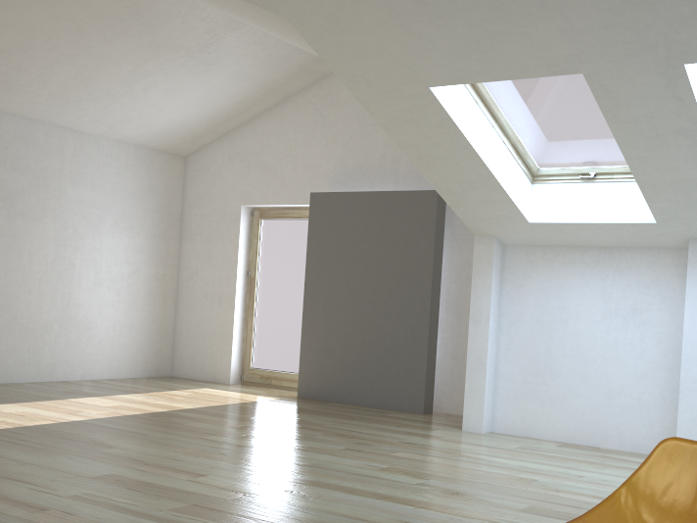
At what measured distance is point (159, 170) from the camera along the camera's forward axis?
1085 cm

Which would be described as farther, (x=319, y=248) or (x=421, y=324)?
(x=319, y=248)

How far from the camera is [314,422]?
7525 mm

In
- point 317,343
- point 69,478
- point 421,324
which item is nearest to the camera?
point 69,478

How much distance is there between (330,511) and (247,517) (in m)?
0.44

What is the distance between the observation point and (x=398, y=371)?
28.8 feet

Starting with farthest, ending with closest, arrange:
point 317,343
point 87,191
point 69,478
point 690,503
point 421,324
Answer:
point 87,191
point 317,343
point 421,324
point 69,478
point 690,503

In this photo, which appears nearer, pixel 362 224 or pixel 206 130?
pixel 362 224

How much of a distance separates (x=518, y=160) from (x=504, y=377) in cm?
193

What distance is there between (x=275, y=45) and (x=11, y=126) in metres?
2.83

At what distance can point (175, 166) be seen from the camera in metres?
11.1

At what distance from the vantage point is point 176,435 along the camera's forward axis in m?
6.43

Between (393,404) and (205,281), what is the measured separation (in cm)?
327

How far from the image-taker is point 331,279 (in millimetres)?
9348

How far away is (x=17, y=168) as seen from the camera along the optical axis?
9.31 meters

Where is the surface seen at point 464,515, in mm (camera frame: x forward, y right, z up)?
(4342, 590, -1296)

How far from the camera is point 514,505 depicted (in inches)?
182

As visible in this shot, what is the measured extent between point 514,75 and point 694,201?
68.5 inches

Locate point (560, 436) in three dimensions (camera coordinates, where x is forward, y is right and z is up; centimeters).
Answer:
(716, 179, -147)

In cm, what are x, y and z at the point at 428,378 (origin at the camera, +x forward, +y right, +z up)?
(862, 80, -117)

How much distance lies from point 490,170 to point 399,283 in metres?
2.59

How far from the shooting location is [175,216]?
36.4 ft

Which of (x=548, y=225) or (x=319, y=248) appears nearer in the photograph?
(x=548, y=225)
